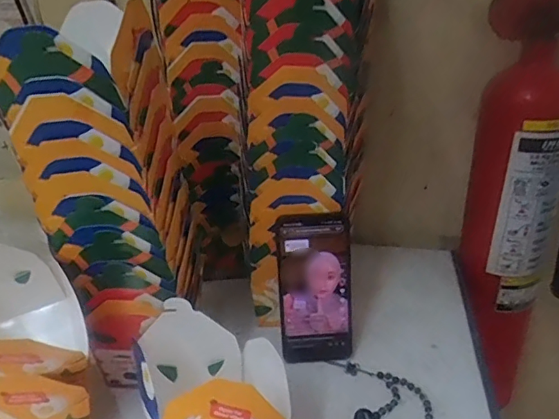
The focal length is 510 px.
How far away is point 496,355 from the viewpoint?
3.470ft

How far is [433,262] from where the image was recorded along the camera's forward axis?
0.74 meters

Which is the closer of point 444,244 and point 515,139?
point 515,139

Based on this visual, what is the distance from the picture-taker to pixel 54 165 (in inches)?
15.79

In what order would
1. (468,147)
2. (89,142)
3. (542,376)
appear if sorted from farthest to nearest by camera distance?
(542,376)
(468,147)
(89,142)

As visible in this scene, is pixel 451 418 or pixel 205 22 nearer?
pixel 451 418

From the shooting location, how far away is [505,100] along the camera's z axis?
64.5 centimetres

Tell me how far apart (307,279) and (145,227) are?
0.638 feet

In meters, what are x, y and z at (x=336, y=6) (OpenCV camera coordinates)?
(0.049, -0.174, 0.439)

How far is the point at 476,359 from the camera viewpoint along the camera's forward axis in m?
0.57

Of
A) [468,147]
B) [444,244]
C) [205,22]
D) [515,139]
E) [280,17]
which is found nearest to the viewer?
[280,17]

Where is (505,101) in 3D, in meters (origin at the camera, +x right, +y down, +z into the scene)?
(0.284, -0.135, 0.642)

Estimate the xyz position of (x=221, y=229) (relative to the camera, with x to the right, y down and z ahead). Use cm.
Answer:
(-7.6, 2.6, 66.8)

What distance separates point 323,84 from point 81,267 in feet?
0.90

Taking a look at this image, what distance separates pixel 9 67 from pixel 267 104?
0.22m

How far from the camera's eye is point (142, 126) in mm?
406

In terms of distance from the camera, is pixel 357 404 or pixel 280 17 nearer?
pixel 280 17

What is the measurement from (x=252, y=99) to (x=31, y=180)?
0.21m

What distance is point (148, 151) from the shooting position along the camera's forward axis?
0.42m

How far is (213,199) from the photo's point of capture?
2.128 feet

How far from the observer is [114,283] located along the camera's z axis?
18.10 inches

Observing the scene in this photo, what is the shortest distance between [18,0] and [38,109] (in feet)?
1.56

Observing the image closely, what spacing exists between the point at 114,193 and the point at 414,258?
0.47 m
